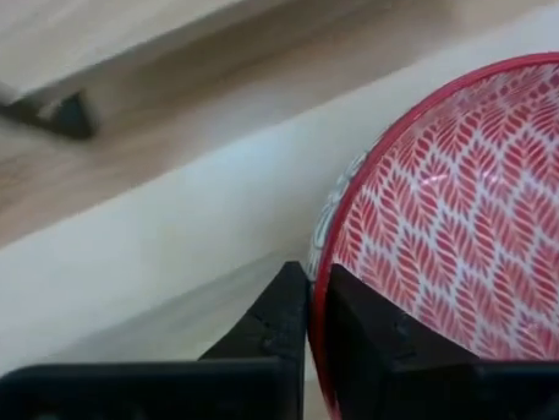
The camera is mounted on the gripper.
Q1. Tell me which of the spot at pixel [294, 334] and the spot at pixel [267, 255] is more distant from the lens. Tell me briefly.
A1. The spot at pixel [267, 255], I'd say.

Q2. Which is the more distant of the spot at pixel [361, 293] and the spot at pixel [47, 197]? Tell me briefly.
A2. The spot at pixel [47, 197] lies farther out.

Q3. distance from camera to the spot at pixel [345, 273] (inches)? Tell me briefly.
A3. Roughly 3.9 in.

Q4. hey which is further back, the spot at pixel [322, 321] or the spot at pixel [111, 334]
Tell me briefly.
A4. The spot at pixel [111, 334] is more distant.

